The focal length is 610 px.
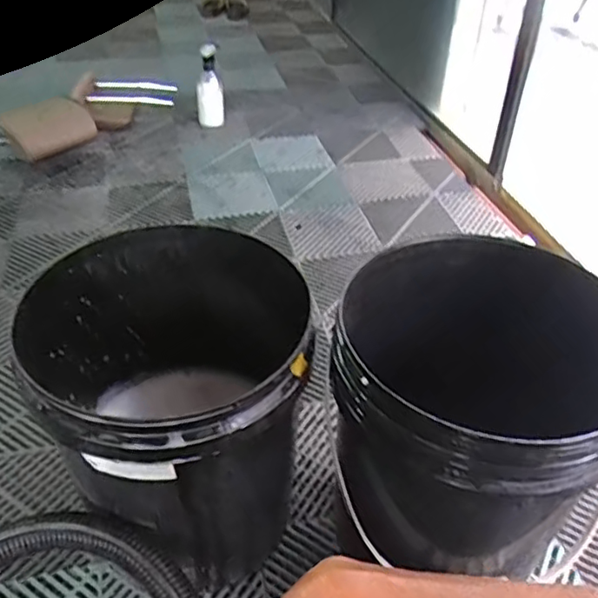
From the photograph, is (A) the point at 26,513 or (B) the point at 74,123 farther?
(B) the point at 74,123

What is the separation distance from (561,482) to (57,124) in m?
1.447

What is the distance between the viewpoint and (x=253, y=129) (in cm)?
168.6

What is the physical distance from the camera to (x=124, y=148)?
5.422 ft

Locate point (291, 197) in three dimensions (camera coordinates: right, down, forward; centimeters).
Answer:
(-1.8, -24.5, 146.7)

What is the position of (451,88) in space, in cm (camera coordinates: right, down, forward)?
(45.0, -62.1, 178.9)

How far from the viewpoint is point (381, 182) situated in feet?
5.062

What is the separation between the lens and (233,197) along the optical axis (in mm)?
1466

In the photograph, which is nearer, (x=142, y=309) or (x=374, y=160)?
(x=142, y=309)

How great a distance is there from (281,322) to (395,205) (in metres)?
0.802

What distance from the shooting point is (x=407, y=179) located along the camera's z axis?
61.87 inches

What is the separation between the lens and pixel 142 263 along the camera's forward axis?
752mm

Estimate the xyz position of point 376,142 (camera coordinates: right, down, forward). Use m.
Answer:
(0.219, -0.439, 1.706)

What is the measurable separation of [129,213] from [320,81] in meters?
0.982

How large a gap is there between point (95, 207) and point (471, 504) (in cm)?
114.2

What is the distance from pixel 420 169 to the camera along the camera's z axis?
1.620 meters

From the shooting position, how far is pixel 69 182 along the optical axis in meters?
1.490

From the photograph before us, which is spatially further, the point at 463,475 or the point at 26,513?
the point at 26,513

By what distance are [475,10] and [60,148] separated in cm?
116.2

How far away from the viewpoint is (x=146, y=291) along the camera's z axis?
77.1 centimetres

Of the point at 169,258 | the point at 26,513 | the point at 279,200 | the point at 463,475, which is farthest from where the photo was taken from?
the point at 279,200

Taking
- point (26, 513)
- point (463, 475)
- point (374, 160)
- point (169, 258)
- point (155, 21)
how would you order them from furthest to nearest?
point (155, 21)
point (374, 160)
point (26, 513)
point (169, 258)
point (463, 475)

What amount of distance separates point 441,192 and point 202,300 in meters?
0.910
